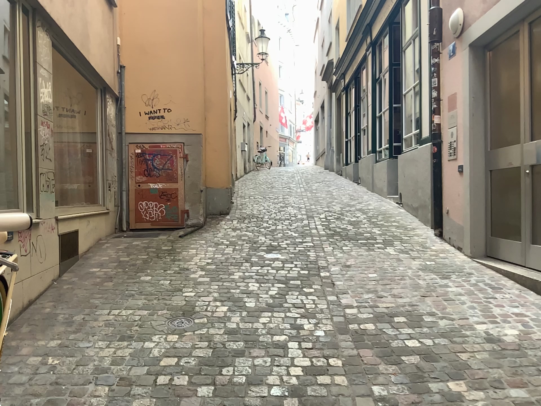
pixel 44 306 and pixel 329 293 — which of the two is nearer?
pixel 44 306

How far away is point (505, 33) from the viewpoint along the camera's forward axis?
4.34m

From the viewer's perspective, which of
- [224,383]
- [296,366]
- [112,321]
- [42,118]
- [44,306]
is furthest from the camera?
[42,118]

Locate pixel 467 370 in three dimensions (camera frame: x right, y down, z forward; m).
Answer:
(1.05, 0.87, 2.35)

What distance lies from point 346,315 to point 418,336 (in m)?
0.54

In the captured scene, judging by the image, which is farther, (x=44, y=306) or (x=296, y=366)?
(x=44, y=306)

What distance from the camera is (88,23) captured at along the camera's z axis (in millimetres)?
4809

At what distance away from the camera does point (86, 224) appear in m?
4.83

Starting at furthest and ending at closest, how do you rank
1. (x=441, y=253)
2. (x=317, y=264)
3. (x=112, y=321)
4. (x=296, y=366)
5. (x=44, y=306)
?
(x=441, y=253) → (x=317, y=264) → (x=44, y=306) → (x=112, y=321) → (x=296, y=366)

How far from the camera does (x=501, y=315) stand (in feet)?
10.0

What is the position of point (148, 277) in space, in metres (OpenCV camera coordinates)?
(-1.05, 0.66, 4.01)

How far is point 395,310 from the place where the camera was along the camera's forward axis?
10.5 ft

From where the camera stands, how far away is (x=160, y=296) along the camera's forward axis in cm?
353

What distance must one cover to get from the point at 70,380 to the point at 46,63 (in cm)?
260

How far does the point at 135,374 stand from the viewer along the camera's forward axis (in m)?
2.33

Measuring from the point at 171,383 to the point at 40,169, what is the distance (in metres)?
2.16

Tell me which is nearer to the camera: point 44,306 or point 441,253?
point 44,306

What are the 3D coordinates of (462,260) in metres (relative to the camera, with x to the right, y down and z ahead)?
(2.05, 0.59, 4.70)

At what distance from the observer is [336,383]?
7.40ft

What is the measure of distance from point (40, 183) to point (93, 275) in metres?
0.97

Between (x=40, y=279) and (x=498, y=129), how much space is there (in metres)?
4.37

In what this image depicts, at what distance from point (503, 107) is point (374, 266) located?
1.99 metres

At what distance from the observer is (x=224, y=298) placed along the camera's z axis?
3.49 m
